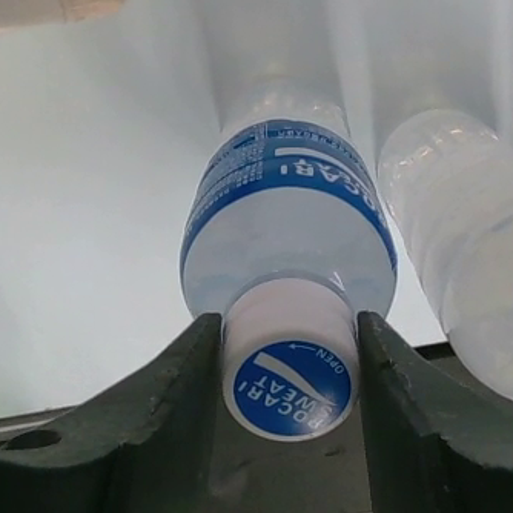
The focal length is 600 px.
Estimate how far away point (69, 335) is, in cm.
35.8
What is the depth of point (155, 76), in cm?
29.9
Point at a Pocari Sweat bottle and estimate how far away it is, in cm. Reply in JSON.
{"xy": [287, 254], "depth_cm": 15.4}
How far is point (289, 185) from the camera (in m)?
0.158
